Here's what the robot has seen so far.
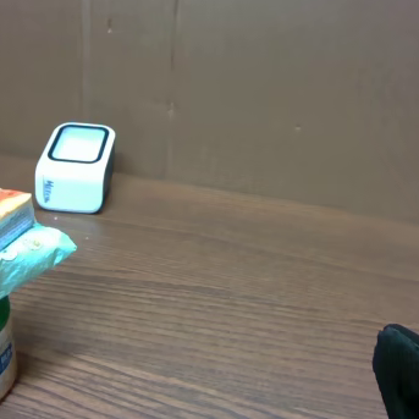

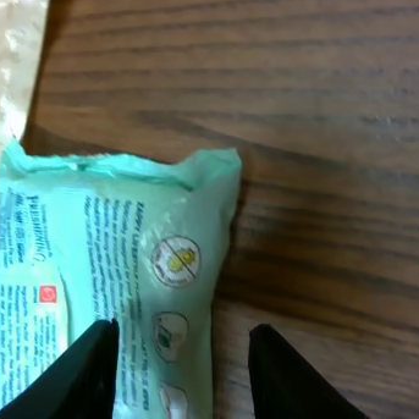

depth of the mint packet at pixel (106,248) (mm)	107
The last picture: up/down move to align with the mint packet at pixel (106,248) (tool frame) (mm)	up 14
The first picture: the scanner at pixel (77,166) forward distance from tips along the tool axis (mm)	407
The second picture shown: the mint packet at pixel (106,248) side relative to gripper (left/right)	left
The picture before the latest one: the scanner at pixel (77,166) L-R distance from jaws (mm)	left 143
